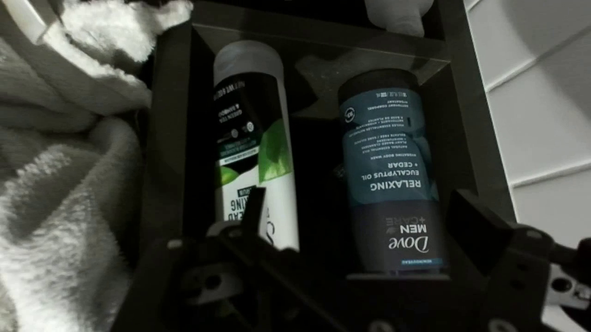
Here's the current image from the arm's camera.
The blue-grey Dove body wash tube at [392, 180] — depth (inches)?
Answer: 8.8 in.
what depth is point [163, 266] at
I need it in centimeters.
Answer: 9.7 cm.
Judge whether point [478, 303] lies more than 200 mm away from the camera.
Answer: No.
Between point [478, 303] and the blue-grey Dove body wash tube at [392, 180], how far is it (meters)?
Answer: 0.148 m.
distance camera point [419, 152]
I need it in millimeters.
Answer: 233 mm.
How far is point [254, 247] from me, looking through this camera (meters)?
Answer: 0.107 m.
